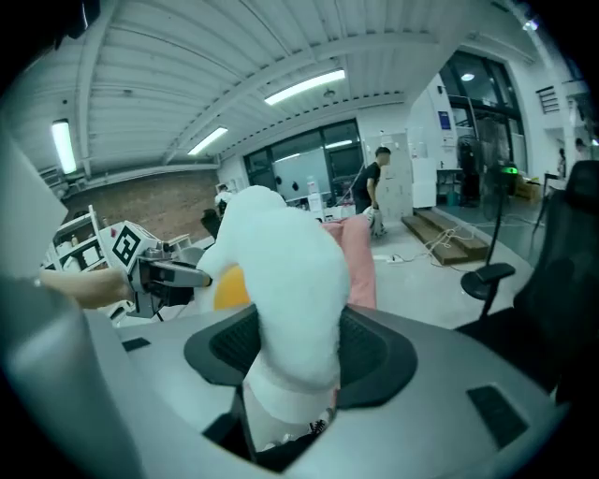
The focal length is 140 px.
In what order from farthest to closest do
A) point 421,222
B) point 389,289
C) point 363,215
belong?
point 421,222, point 389,289, point 363,215

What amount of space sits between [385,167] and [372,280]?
2.831 m

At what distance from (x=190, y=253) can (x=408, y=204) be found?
3.710 m

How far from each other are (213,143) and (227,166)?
1.041m

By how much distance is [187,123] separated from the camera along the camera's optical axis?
181.7cm

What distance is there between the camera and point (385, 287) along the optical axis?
47.70 inches

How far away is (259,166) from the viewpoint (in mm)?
4087

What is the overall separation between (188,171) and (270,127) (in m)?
2.728

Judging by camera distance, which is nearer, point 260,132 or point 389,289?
point 389,289

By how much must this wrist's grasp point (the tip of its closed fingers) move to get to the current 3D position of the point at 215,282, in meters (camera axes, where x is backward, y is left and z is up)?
(-0.089, 0.123, -0.019)

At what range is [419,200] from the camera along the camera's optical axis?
2335 millimetres

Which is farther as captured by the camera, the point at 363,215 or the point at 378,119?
the point at 378,119

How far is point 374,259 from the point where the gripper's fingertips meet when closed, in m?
1.870

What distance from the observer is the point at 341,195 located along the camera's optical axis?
3.588 meters

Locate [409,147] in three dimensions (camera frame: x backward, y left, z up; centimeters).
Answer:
(-216.1, -222.2, 179.5)

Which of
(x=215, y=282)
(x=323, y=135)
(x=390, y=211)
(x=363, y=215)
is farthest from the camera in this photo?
(x=323, y=135)

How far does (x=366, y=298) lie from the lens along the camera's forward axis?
0.459m

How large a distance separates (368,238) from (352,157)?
3408mm

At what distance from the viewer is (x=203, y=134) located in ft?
7.912

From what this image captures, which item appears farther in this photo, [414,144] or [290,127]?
[290,127]

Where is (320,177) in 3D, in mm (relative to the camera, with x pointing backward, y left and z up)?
(-3622, -561, 1577)

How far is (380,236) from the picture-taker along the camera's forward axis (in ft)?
7.061

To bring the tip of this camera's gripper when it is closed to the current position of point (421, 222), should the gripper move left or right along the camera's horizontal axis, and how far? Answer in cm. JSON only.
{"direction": "right", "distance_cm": 223.0}

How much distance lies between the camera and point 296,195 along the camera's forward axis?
407.2cm

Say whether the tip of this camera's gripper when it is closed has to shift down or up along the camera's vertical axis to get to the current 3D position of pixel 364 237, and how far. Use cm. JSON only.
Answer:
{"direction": "up", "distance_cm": 4.8}

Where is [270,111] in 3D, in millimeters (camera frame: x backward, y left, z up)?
(-2440, 637, 2674)

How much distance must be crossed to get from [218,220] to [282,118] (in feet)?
9.307
